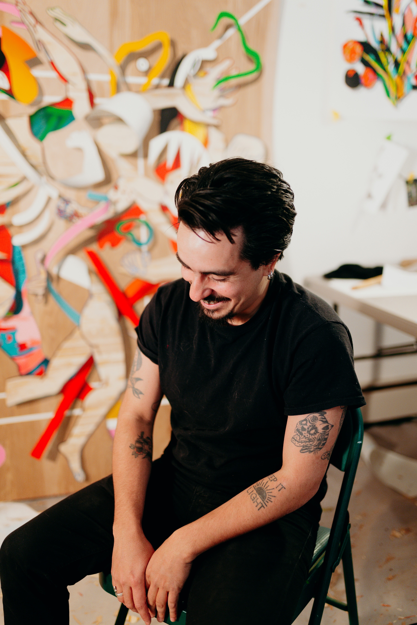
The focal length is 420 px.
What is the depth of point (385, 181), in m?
2.148
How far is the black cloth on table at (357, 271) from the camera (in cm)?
209.2
